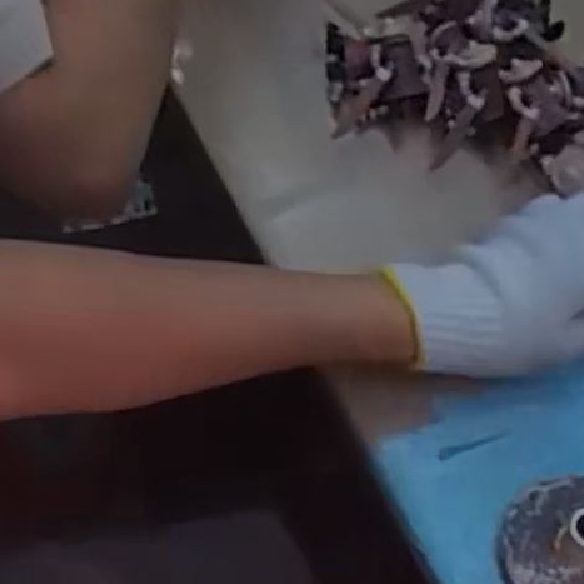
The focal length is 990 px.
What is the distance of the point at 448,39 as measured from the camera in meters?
0.648

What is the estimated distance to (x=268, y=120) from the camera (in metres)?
0.659

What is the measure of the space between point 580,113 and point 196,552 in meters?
0.411

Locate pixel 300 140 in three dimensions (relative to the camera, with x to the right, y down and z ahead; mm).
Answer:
(7, -96, 648)

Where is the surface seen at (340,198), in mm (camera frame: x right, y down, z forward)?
(31, -57, 610)

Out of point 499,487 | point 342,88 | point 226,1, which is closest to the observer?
point 499,487

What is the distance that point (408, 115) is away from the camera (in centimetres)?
63.8

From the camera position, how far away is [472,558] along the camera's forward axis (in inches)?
20.41

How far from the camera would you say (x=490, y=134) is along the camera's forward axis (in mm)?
644

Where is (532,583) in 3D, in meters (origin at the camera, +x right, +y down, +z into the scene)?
(0.125, 0.152, 0.493)

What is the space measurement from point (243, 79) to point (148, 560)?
0.346 m

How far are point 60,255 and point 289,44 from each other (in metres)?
0.294

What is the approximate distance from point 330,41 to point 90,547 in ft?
1.277

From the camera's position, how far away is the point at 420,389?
0.553m

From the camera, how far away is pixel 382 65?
0.633m

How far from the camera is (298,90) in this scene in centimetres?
66.5

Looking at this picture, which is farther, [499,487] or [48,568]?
[48,568]

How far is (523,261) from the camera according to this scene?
1.756 feet

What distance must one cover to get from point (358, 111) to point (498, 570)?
1.001 ft

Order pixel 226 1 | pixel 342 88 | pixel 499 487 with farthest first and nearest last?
pixel 226 1 → pixel 342 88 → pixel 499 487

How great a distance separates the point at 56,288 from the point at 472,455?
0.792 ft
